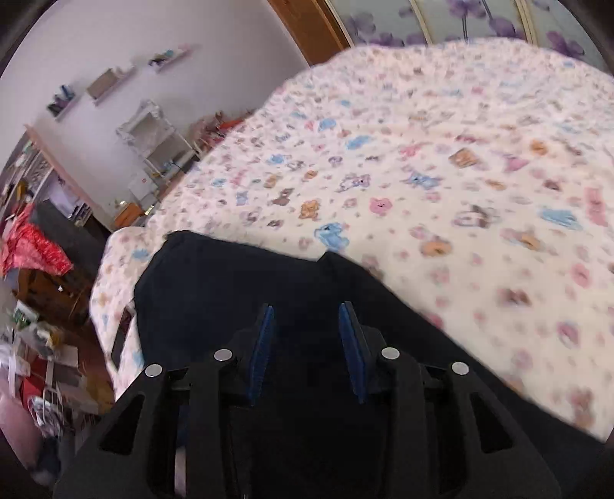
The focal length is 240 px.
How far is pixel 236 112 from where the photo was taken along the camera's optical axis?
2.171 m

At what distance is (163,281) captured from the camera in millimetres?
297

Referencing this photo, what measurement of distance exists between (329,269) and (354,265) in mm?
23

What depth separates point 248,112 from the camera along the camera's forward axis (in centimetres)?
224.0

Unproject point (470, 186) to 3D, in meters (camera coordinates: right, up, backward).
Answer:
(0.172, 0.066, -0.200)

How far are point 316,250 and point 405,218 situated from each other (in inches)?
3.95

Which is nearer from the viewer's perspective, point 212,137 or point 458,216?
point 458,216

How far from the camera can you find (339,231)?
258mm

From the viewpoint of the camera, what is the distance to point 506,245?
5.85 inches

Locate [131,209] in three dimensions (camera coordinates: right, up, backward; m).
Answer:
(-1.473, 0.336, -1.569)

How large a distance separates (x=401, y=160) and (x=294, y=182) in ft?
0.539

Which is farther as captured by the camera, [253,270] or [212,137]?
[212,137]

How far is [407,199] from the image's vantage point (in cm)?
23.5

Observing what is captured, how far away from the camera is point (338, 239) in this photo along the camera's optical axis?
0.825 feet

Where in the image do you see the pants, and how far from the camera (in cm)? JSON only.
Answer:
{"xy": [237, 285], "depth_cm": 24.2}

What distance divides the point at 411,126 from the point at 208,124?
2.007m

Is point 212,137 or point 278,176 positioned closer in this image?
point 278,176

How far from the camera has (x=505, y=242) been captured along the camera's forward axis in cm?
15.1
